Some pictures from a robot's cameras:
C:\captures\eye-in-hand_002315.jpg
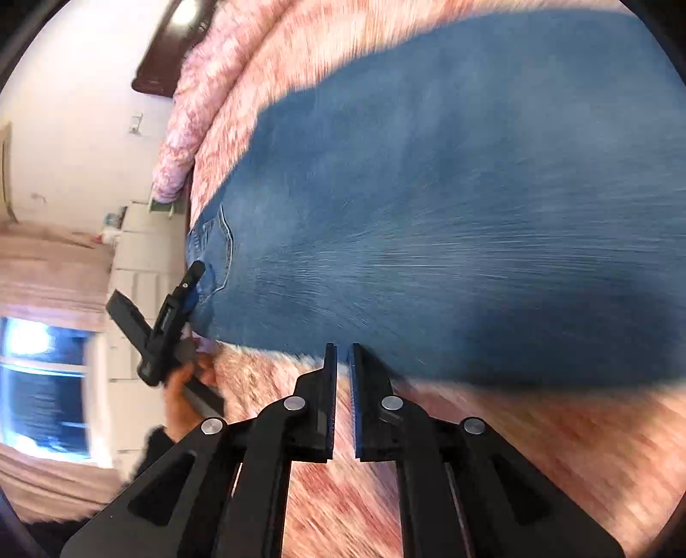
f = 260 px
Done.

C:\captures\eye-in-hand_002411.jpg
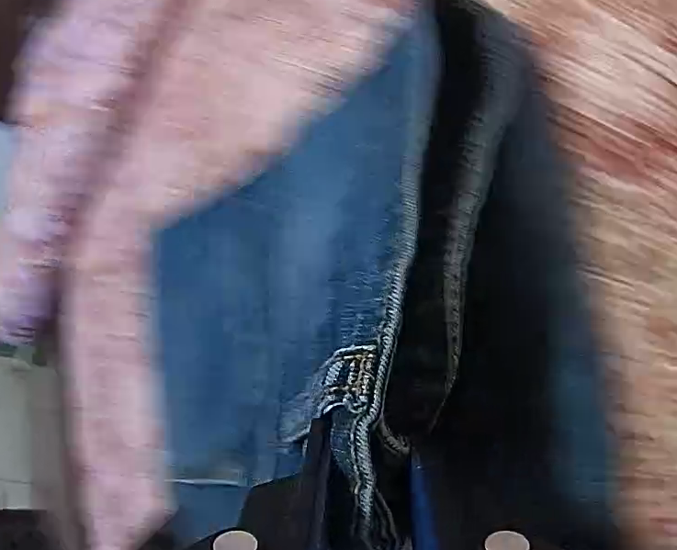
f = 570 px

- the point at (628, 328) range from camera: 0.136 m.
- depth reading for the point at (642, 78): 0.145 m.
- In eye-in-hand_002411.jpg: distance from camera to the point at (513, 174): 0.169 m.
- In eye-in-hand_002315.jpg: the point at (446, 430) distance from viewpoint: 0.071 m.
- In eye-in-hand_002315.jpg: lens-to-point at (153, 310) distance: 1.322 m.
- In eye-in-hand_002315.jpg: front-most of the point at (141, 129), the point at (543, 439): The point at (543, 439).
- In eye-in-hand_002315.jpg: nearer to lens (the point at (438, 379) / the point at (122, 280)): The point at (438, 379).
